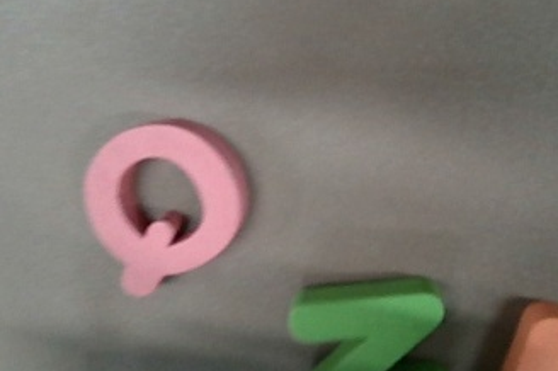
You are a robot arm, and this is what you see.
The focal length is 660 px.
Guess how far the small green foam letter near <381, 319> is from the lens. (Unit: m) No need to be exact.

0.14 m

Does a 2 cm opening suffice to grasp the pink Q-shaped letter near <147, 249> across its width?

No

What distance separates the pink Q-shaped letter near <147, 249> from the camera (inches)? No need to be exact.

6 in

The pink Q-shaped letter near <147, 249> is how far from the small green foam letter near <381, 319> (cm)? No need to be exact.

5 cm

